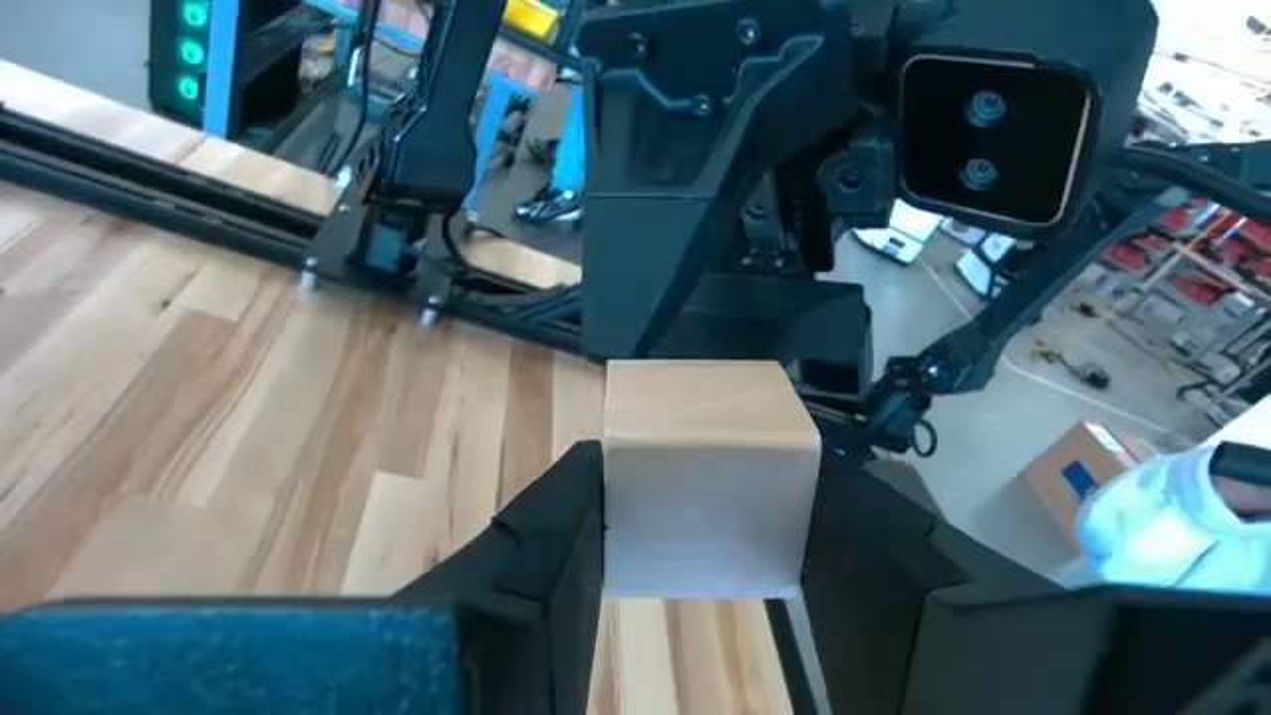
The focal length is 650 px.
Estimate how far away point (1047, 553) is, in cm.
232.3
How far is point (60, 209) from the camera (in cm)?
49.9
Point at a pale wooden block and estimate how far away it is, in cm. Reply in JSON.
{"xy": [711, 439], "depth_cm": 9.3}
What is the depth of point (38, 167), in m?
0.501
